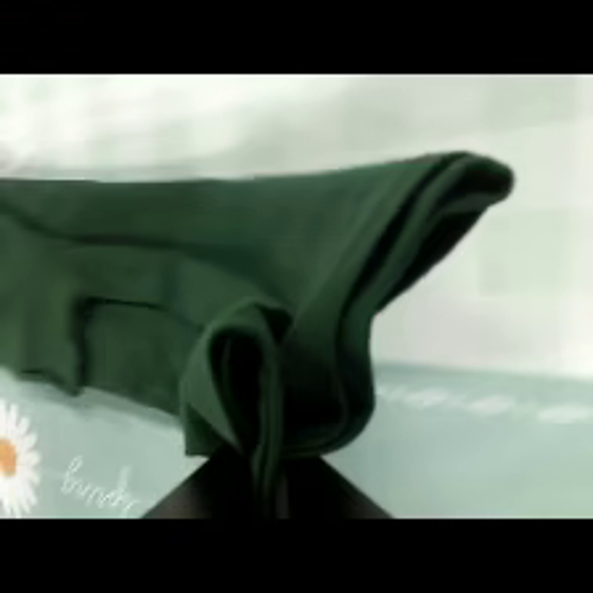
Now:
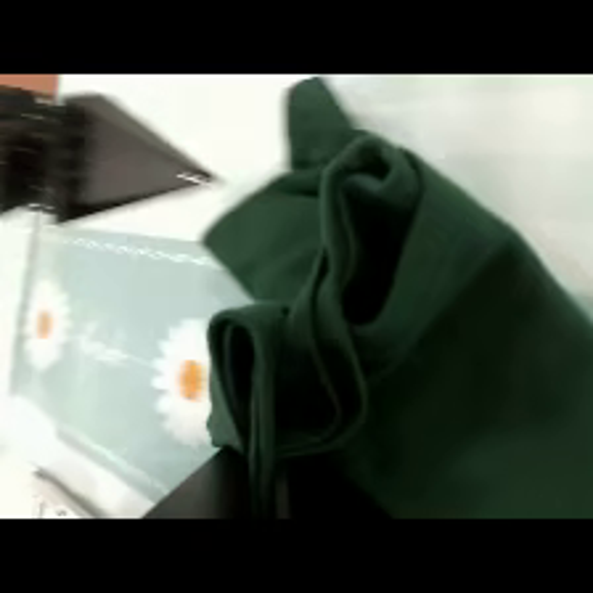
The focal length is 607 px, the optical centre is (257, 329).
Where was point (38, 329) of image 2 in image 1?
out of view
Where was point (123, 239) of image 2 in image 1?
out of view
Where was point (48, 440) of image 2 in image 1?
out of view
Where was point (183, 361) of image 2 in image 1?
[7, 441]
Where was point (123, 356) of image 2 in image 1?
out of view
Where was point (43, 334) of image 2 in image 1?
out of view
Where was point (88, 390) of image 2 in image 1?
out of view
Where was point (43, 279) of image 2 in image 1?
out of view
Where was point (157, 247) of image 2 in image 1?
out of view
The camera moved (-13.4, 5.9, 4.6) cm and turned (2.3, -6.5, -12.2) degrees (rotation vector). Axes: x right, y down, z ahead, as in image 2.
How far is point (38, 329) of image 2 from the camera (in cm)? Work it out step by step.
Match in image 1: out of view, so can't triangulate
Depth ≈ 82.8 cm
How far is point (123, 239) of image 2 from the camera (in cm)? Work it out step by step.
Match in image 1: out of view, so can't triangulate
Depth ≈ 68.8 cm
